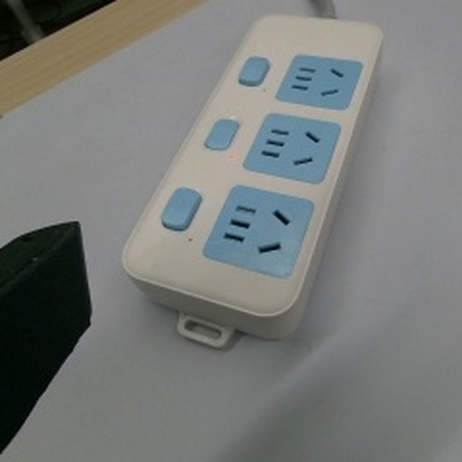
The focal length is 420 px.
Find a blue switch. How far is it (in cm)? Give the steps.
Location: (181, 208)
Edge pixels: (171, 228), (191, 188)
Size in the image = √((191 - 171)² + (228 - 188)²) = 45 px
Physical size ≈ 1.8 cm
Depth = focal length · physical size / size in the image = 420 · 1.8 / 45 = 16.8 cm
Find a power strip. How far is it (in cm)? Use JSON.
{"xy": [256, 174], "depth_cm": 17.2}
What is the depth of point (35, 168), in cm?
23.1
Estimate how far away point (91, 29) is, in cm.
33.9
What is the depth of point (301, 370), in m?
0.16
